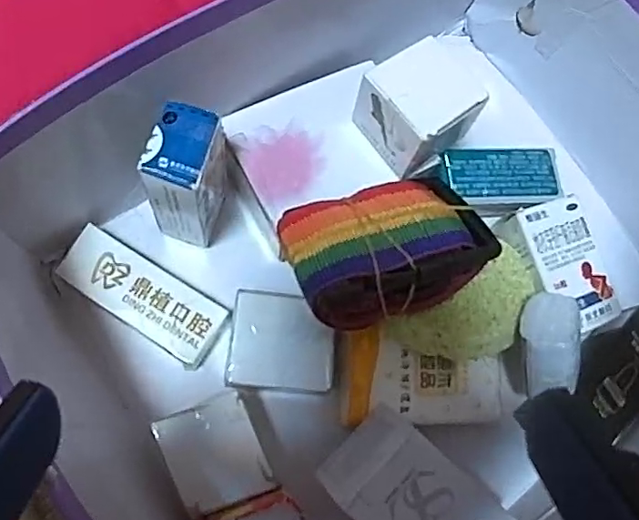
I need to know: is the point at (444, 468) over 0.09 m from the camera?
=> Yep
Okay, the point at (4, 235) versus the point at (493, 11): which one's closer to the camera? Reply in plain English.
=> Between the point at (4, 235) and the point at (493, 11), the one more in the foreground is the point at (4, 235).
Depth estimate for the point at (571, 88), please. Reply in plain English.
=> The camera sees the point at (571, 88) at a depth of 0.294 m.
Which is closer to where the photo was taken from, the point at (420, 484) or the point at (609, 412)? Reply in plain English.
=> Of the two, the point at (420, 484) and the point at (609, 412), the one nearest the camera is the point at (420, 484).
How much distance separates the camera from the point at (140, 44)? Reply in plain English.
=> The distance from the camera to the point at (140, 44) is 0.172 m.
